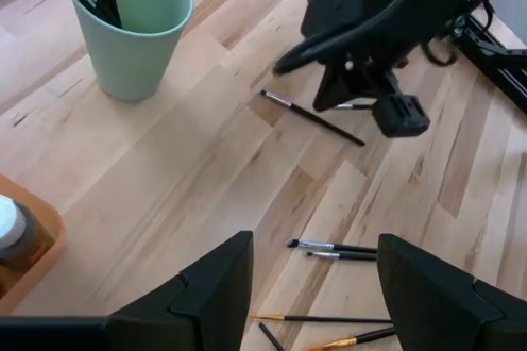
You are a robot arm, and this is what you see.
The forward offset of the green cup from the gripper's fingertips along the gripper's pointing direction is 171 millimeters.
To face the green cup head-on, the arm should shift in its camera frame up.
To bring the tool in line with the green cup, nudge it left.
